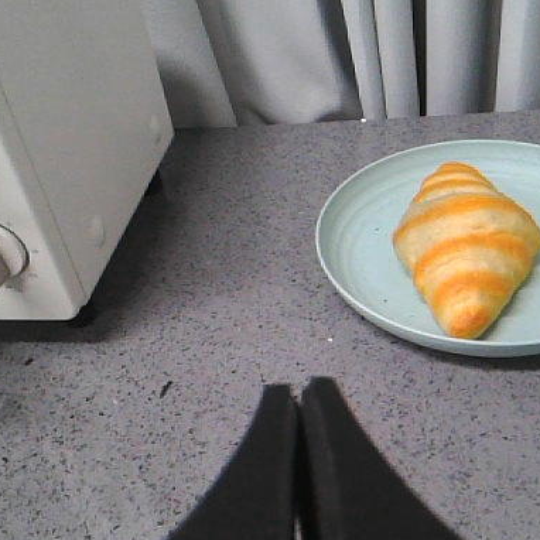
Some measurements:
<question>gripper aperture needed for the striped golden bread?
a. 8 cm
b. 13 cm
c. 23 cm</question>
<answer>a</answer>
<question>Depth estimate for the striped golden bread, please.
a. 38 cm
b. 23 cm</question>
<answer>a</answer>
